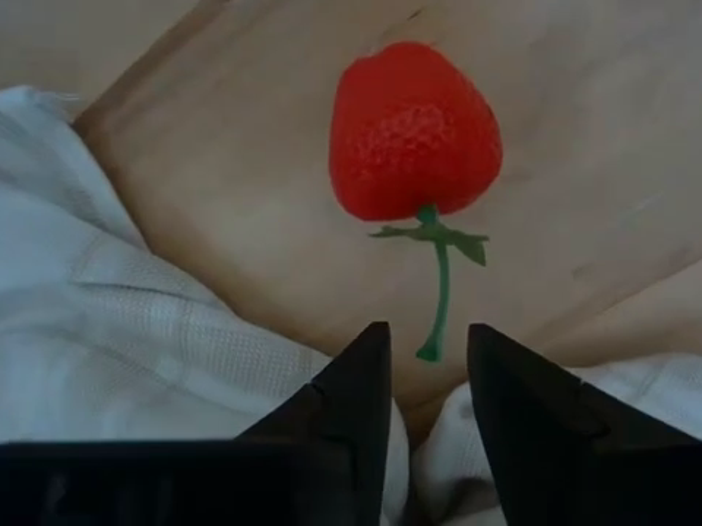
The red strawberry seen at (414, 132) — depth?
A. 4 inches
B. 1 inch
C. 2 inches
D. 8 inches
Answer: A.
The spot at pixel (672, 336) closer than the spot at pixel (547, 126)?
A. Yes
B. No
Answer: B.
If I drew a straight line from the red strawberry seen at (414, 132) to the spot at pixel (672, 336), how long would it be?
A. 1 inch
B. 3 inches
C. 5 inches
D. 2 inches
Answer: C.
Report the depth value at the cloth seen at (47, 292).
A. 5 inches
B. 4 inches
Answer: A.
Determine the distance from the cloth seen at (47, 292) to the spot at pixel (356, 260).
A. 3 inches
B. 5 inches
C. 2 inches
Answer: A.
